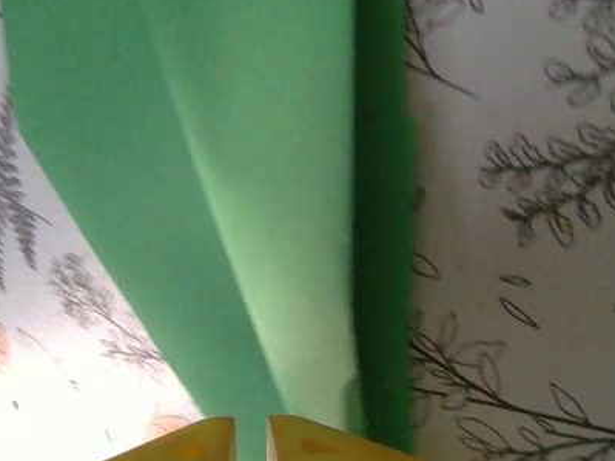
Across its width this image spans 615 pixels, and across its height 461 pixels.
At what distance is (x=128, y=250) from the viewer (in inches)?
4.91

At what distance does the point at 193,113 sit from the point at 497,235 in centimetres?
5.5

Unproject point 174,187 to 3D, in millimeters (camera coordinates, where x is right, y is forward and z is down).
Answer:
(-25, 113, -8)

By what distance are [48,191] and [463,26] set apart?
101 millimetres

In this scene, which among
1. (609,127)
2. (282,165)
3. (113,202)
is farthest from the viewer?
(113,202)

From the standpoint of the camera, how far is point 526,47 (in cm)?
7.6

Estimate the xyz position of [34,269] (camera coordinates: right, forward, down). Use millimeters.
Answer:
(-70, 148, 10)

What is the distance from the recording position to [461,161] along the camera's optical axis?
84 mm

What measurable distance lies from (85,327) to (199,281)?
4.4 centimetres

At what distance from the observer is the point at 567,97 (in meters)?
0.075

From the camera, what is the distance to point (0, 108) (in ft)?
0.462

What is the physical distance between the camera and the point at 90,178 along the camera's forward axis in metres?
0.127

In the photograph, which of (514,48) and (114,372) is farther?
(114,372)

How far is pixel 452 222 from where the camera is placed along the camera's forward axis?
3.40 inches

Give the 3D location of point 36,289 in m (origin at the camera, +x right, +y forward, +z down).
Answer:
(-0.070, 0.150, 0.015)

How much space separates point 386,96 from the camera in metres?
0.086

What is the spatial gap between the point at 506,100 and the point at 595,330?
3.1cm

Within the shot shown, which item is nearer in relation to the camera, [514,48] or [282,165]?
[514,48]

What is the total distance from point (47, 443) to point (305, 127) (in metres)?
0.127

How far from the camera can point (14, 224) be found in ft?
0.488

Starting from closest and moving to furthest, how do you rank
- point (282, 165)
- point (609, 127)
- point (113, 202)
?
point (609, 127)
point (282, 165)
point (113, 202)

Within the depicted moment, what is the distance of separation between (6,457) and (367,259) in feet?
0.495
